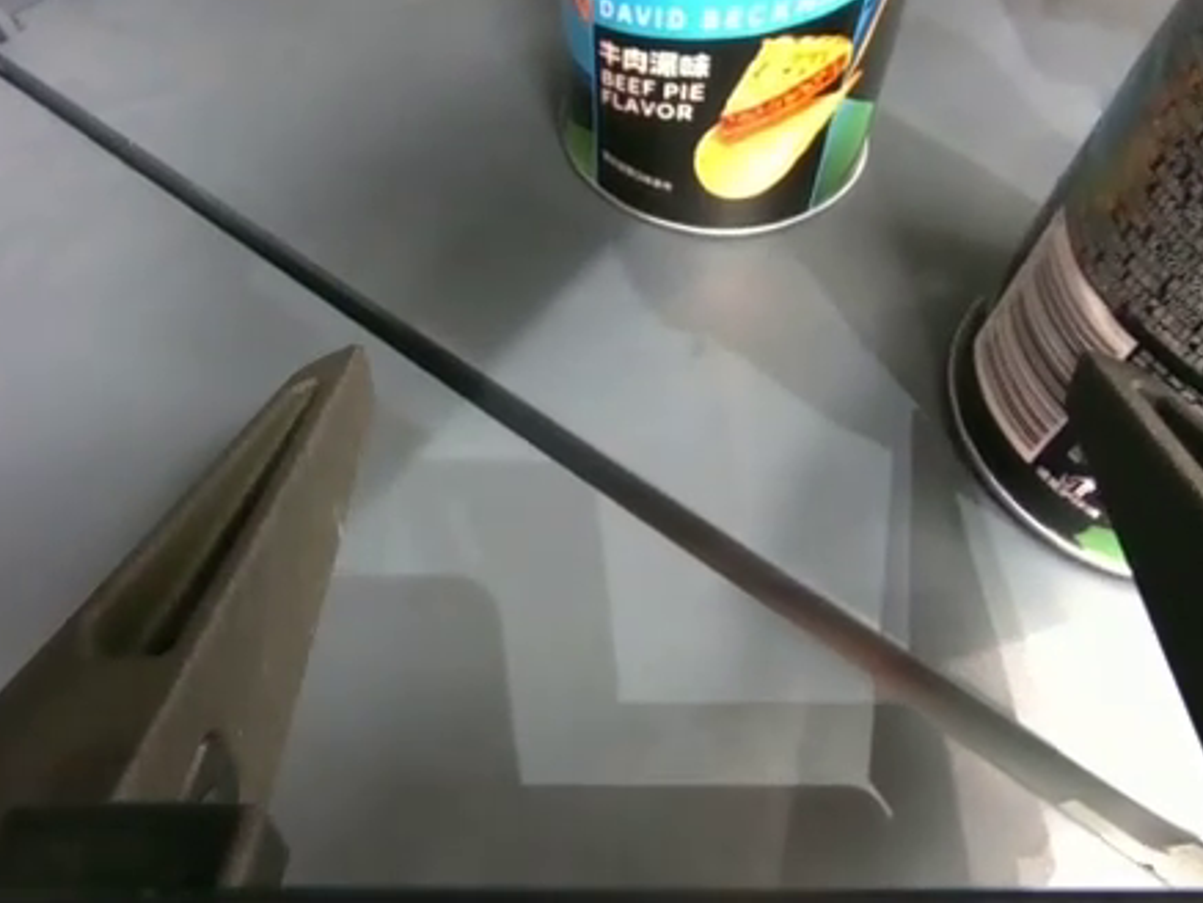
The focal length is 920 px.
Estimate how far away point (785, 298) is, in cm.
18.3
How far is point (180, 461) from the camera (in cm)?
15.9
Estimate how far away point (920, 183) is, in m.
0.201
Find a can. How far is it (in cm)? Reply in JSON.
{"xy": [730, 6], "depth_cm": 14.7}
